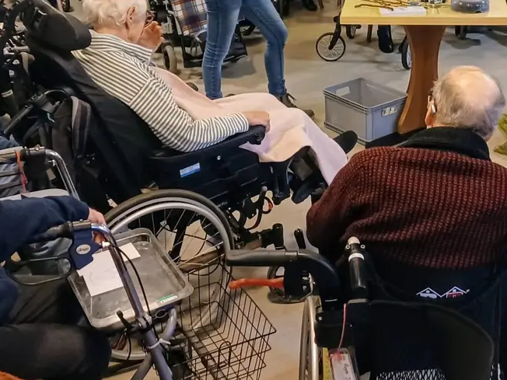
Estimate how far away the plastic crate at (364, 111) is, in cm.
412.5
